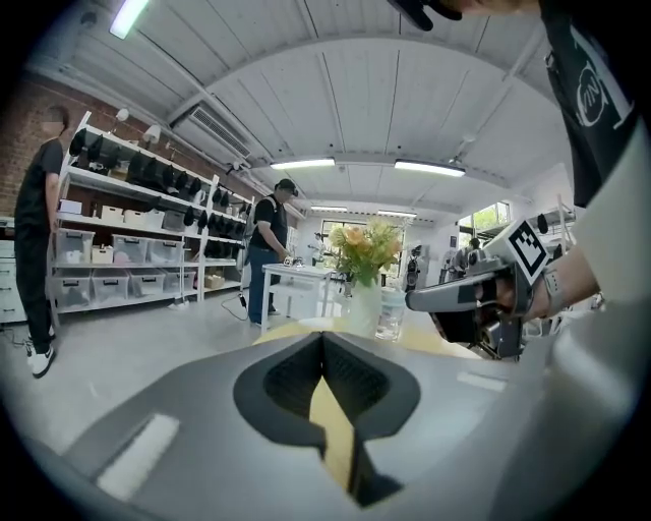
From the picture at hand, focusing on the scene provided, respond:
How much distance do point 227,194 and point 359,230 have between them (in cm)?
276.7

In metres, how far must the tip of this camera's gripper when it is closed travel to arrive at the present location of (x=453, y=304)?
0.14

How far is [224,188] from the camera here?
218.4cm

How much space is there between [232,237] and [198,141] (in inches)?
72.09

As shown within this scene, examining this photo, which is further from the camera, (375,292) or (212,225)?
(212,225)

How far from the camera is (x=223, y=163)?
2.53 m

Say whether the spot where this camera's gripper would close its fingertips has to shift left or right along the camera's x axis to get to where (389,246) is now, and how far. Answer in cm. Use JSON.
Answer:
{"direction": "right", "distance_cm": 12.4}

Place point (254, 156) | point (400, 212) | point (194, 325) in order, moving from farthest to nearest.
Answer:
point (400, 212) → point (254, 156) → point (194, 325)

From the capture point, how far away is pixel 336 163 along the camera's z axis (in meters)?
2.61

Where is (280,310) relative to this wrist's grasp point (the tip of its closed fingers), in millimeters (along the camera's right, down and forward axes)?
(-631, 778, 2156)

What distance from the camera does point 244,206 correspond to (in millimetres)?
2752

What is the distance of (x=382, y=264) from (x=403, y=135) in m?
2.66

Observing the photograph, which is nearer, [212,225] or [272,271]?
[272,271]

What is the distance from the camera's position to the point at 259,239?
154.3cm

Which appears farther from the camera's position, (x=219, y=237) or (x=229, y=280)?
(x=229, y=280)

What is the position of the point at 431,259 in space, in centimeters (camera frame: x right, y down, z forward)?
(409.3, 8.7, 488.1)

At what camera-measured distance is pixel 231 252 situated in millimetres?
2654

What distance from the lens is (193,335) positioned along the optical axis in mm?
1213

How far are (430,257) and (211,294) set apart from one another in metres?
6.54

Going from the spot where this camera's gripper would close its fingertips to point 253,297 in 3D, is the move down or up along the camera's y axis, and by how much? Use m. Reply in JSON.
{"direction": "down", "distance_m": 0.403}

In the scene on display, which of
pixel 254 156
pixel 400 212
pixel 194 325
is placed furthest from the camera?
pixel 400 212

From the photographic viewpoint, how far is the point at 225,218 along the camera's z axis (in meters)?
2.36

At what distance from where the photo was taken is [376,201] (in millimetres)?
4227

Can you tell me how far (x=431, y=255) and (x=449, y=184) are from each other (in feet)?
9.59

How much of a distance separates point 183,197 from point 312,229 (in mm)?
4157

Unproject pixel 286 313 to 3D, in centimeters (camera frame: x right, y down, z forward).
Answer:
(-50.1, 83.3, 215.0)

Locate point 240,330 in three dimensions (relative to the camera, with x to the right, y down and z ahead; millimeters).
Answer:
(-935, 854, 1578)
